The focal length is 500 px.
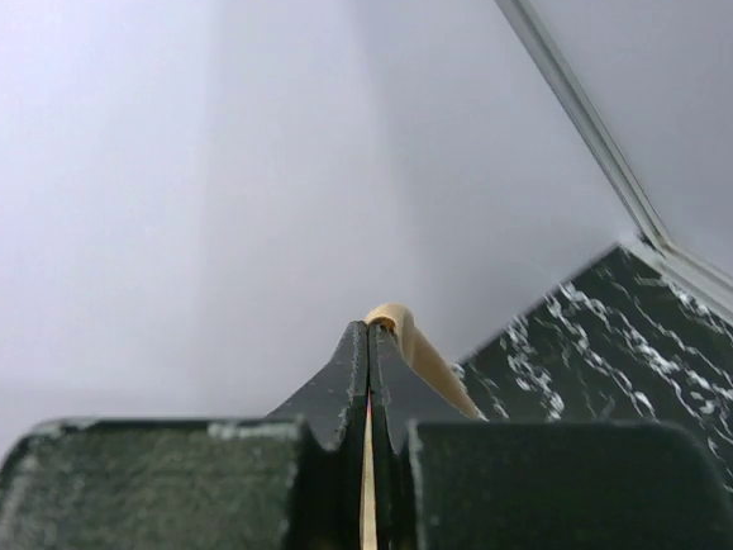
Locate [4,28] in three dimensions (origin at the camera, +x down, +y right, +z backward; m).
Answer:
(-0.290, -0.426, -0.582)

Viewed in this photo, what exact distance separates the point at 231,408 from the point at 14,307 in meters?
0.386

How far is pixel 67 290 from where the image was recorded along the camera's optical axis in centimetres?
75.7

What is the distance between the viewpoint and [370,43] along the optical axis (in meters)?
0.657

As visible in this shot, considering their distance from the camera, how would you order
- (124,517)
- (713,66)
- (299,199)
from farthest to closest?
(299,199)
(713,66)
(124,517)

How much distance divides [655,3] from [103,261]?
0.754 metres

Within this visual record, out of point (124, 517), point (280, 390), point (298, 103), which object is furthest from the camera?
point (280, 390)

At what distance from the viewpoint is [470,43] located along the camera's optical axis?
677 mm

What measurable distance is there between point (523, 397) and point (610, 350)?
0.154 metres

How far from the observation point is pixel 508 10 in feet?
2.145

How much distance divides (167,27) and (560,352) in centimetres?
73.8

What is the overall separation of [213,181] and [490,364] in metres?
0.566

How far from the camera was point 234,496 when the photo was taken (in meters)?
0.032

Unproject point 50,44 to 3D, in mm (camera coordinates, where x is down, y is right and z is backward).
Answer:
(-278, -383, -597)

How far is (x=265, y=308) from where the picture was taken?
2.720ft

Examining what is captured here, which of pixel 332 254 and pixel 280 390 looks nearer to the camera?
pixel 332 254

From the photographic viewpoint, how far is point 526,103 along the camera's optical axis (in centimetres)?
72.9

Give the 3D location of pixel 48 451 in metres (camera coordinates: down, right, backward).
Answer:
(0.012, -0.022, -0.034)

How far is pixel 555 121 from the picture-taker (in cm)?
74.9

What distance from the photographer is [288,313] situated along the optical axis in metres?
0.842

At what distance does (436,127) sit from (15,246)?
2.067ft
